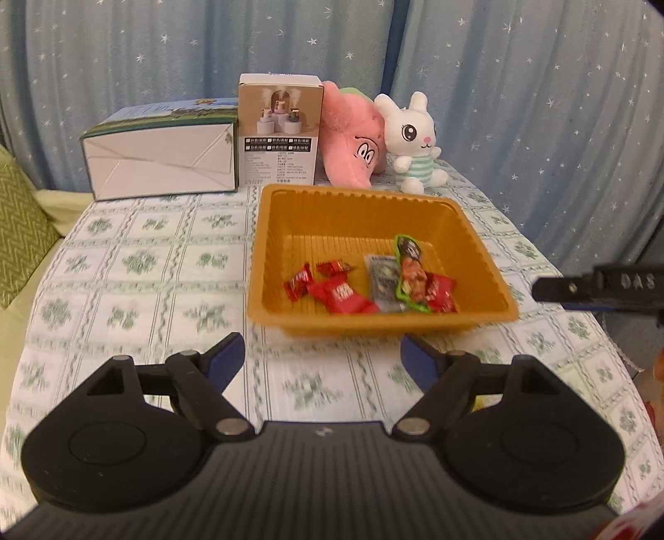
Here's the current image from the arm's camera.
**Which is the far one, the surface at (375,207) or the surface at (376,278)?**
the surface at (375,207)

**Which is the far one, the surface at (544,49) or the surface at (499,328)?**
the surface at (544,49)

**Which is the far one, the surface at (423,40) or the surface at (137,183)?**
the surface at (423,40)

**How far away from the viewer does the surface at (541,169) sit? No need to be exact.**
approx. 720 millimetres

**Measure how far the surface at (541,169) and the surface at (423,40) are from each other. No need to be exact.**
approx. 512 millimetres

